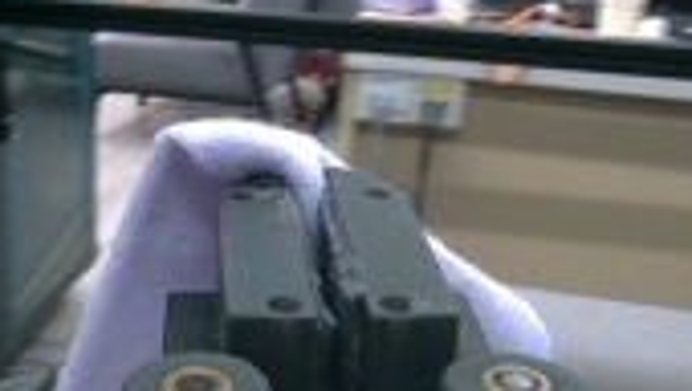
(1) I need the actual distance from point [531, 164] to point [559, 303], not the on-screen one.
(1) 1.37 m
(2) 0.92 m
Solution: (2)
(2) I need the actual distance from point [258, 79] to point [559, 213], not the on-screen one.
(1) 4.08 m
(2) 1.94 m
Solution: (2)
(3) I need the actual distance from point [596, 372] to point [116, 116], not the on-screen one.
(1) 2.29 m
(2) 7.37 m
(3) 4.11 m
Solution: (1)
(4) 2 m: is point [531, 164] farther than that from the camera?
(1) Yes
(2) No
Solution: (2)
